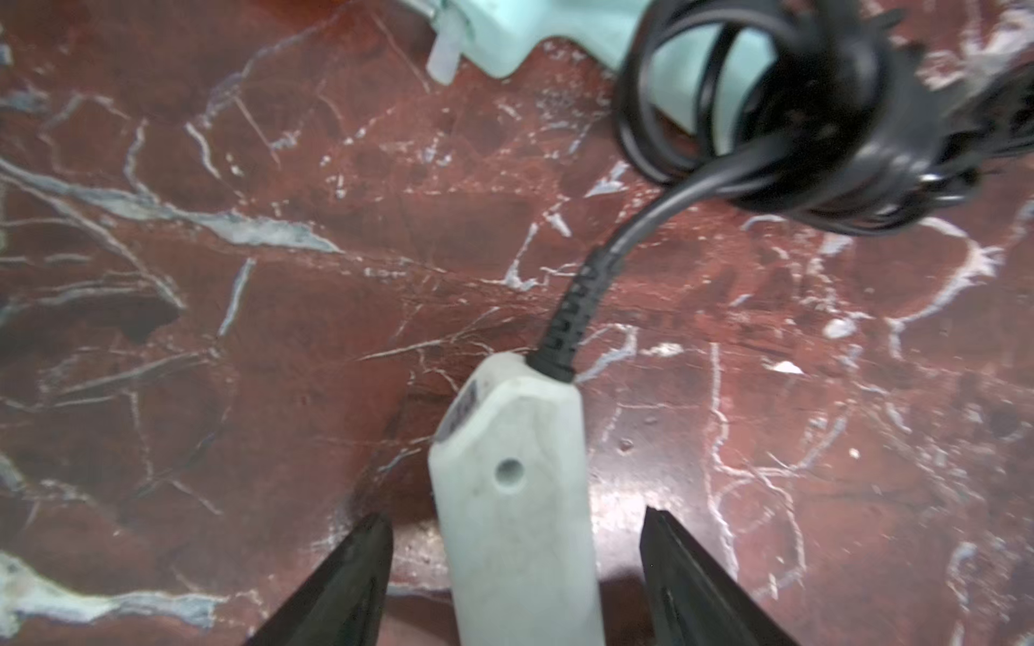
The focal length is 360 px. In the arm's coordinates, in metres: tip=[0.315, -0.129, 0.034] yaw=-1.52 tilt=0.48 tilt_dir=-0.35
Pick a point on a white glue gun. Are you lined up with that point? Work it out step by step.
White glue gun: pixel (521, 558)
Where the gripper would land: (517, 525)
Gap right in the image ≈ -0.003 m
Gap up in the image ≈ 0.005 m (measured in the arm's xy plane; from this camera angle, the point appears below the landing spot)
Image right, in the arm's axes = (cos(yaw), sin(yaw)) = (cos(-1.52), sin(-1.52)) = (0.051, -0.999)
Image up, in the arm's axes = (-sin(yaw), cos(yaw)) = (0.999, 0.051)
Move = gap right × image right + gap up × image up = -0.003 × (0.051, -0.999) + 0.005 × (0.999, 0.051) = (0.005, 0.003) m
New position = tip + move = (0.315, -0.129) + (0.005, 0.003) = (0.320, -0.126) m
Length of the move = √(0.005² + 0.003²) = 0.006 m
Lined up (within 0.02 m)? 0.006 < 0.02, so yes
